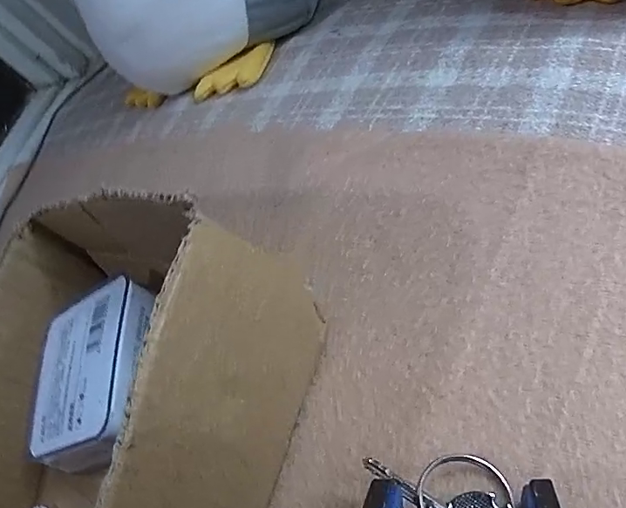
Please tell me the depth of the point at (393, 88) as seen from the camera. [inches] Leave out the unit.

8.9

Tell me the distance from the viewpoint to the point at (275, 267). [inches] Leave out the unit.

5.9

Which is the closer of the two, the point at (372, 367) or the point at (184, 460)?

point at (184, 460)

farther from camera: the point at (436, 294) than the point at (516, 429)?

Yes.

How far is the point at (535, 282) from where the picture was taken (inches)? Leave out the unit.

5.5

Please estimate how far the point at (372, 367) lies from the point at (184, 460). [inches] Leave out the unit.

2.5

